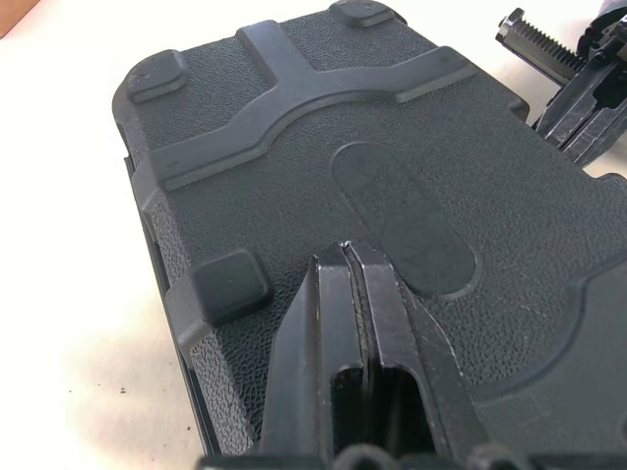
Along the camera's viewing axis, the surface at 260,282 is 4.0 inches out.
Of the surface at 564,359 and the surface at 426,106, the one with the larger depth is the surface at 426,106.
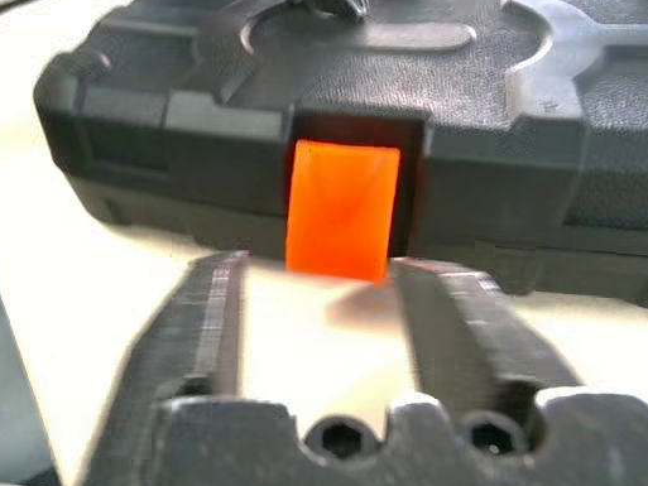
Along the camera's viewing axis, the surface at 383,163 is 5.1 inches out.
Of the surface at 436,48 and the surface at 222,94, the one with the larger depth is the surface at 436,48.
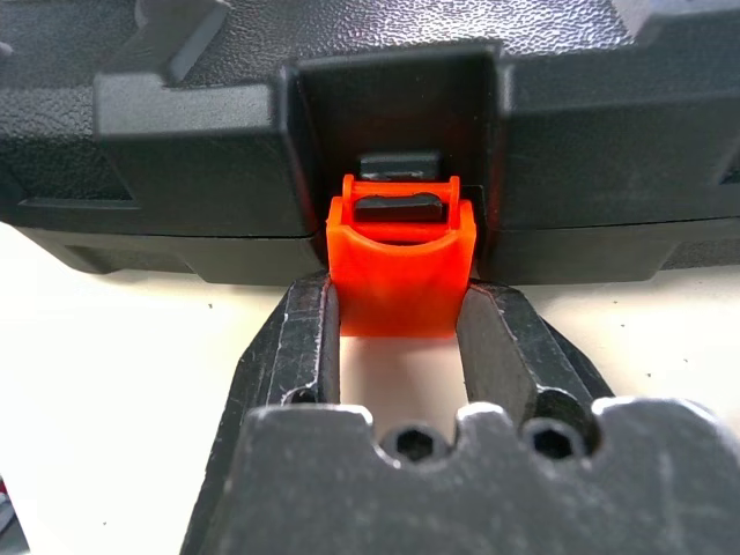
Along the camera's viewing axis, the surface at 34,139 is 3.6 inches out.
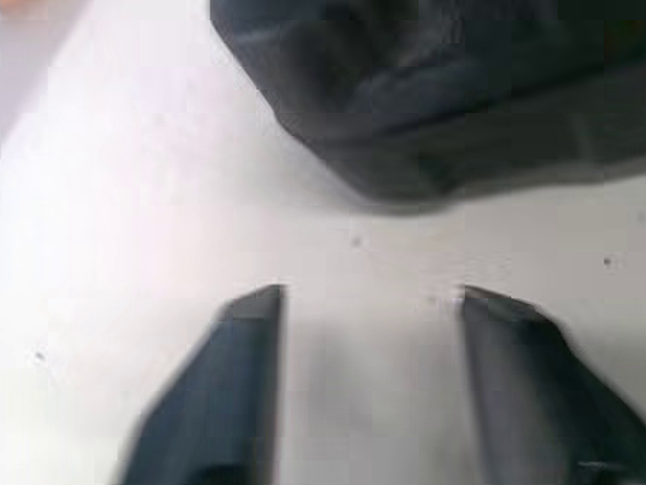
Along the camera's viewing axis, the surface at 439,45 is 3.8 inches out.
